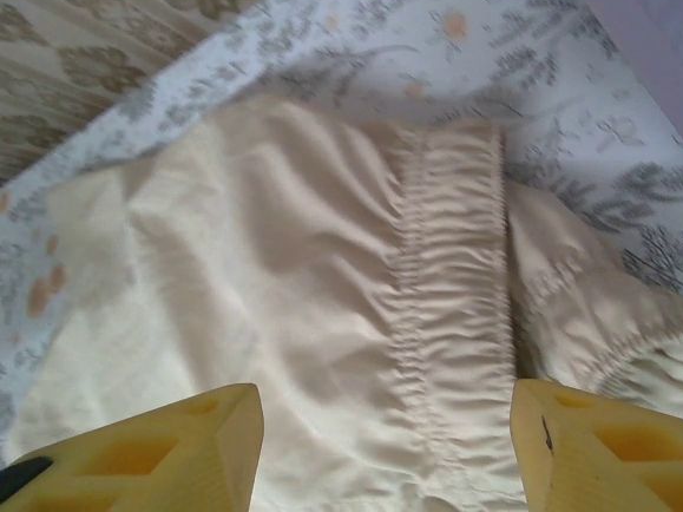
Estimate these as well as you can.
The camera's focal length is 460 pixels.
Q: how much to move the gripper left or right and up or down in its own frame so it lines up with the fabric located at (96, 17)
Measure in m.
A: 0.23 meters left; 0.07 meters up
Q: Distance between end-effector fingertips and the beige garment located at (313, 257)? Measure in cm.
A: 12 centimeters
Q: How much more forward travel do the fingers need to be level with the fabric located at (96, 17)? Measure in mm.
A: 335 millimeters
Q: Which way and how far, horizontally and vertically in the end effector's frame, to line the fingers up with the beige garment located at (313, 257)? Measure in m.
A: 0.03 meters left; 0.03 meters down
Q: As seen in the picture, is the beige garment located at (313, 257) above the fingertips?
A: yes
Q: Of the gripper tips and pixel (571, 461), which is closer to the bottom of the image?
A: pixel (571, 461)
